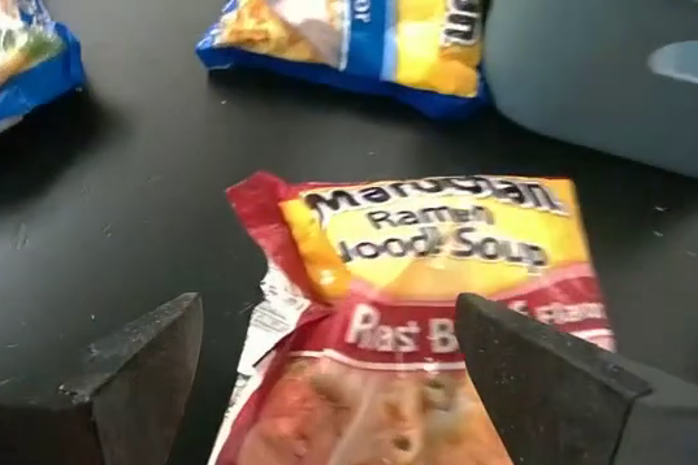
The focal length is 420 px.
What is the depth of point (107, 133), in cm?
18.5
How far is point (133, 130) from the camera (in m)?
0.185
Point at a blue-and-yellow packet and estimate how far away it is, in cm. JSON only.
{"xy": [390, 47], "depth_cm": 16.0}
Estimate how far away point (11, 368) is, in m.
0.155
